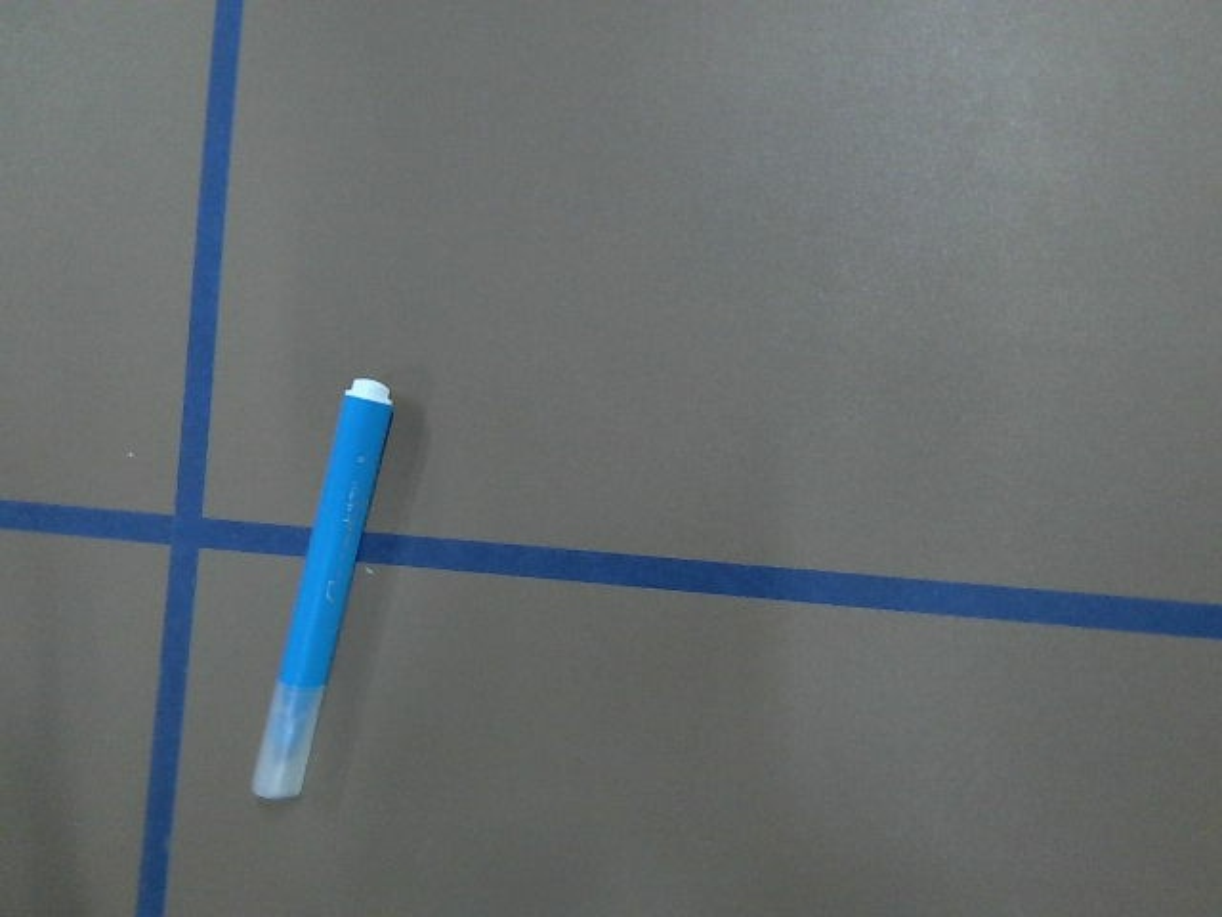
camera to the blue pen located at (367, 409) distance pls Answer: About 27.5 cm from the camera.
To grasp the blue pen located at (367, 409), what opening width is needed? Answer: I'd put it at 1.5 cm.
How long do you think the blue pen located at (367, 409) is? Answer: It's 13.4 cm long.
